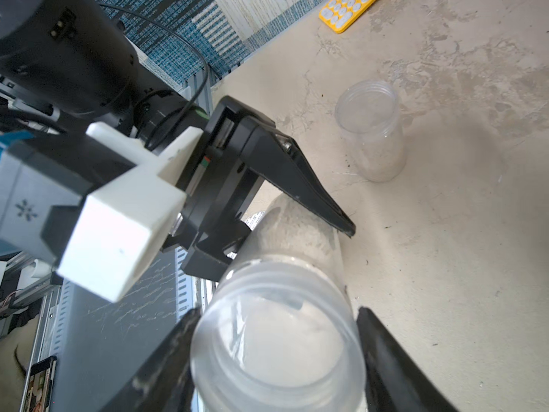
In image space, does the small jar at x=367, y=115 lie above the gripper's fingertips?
yep

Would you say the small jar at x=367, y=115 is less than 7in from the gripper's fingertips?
nope

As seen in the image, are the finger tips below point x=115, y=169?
yep

